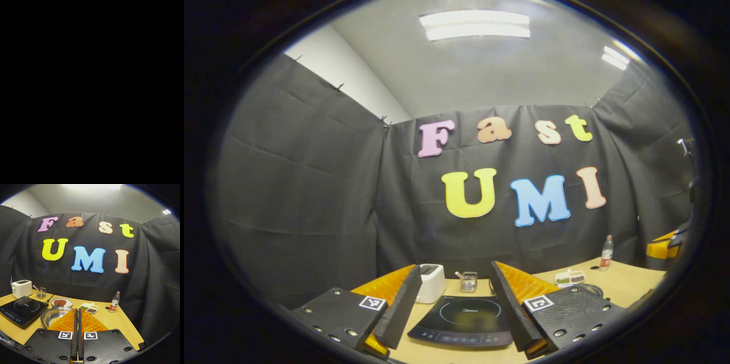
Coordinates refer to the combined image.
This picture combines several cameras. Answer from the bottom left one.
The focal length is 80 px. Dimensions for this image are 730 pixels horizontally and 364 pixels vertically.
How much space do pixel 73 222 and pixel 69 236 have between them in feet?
0.905

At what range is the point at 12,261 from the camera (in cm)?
75.2

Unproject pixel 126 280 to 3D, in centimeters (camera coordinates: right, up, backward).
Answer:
(43.0, -8.9, -88.1)

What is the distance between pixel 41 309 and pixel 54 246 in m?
0.807

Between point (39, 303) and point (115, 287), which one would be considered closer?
point (39, 303)

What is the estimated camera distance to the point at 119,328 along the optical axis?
0.398 metres

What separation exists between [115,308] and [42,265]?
961 mm

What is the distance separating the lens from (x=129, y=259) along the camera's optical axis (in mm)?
879

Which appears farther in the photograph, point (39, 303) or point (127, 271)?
point (127, 271)

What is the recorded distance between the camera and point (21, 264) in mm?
820

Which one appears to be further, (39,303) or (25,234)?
(25,234)

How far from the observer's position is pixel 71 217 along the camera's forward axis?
34.63 inches

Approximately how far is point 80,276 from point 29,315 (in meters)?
0.664

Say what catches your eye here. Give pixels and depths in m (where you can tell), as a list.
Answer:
- small wire holder (41,292)
- black induction cooktop (22,308): 0.344 m
- divided dish (89,308): 0.653 m
- white toaster (21,288): 0.533 m
- bottle (114,302): 0.621 m
- steel pot (52,315): 0.421 m

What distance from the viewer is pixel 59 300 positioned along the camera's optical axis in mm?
674

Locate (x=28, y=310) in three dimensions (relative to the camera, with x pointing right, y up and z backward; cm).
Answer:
(-39.1, -27.2, -36.0)

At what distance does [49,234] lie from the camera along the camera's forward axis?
85.7 cm

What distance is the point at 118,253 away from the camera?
0.880m
